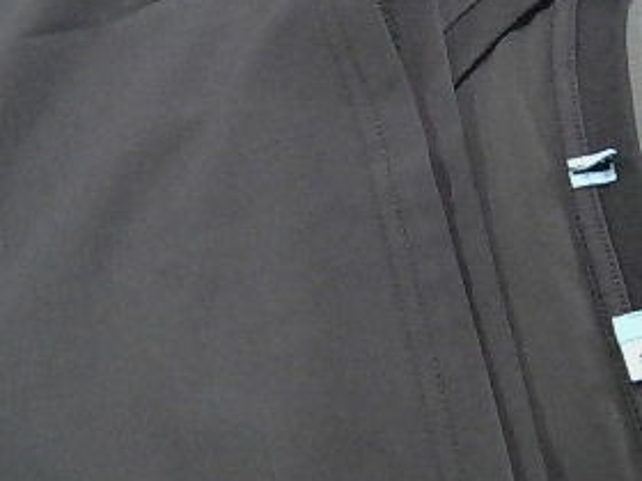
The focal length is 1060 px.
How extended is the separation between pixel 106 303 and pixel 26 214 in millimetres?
54

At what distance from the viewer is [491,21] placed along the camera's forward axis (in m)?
0.335

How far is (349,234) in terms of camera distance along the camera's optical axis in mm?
330

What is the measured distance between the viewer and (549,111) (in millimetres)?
316

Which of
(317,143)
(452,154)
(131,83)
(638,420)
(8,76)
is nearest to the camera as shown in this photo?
(638,420)

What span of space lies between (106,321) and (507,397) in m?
0.140

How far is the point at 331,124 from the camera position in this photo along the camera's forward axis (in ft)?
1.139

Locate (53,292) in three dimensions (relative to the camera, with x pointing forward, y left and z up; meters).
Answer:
(0.371, 0.091, -0.018)

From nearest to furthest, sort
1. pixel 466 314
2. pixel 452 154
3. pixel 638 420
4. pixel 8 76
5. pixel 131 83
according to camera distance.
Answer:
pixel 638 420, pixel 466 314, pixel 452 154, pixel 131 83, pixel 8 76

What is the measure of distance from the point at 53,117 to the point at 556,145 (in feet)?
0.623

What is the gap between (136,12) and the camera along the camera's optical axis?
1.314 ft

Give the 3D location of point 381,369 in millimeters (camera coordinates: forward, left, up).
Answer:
(310, -18, -38)

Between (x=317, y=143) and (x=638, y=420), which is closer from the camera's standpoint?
(x=638, y=420)

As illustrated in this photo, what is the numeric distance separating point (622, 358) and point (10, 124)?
24.6 cm

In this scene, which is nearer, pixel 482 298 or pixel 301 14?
pixel 482 298

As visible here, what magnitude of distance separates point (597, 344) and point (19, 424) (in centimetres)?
19.2

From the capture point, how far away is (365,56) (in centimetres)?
35.0

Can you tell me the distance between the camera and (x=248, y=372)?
328 millimetres

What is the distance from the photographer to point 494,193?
31.5 centimetres

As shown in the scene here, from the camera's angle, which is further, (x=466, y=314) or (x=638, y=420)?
(x=466, y=314)

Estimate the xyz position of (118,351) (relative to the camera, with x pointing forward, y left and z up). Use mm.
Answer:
(351, 66, -36)

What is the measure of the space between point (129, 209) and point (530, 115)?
5.58 inches

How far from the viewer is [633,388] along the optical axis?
0.911 ft
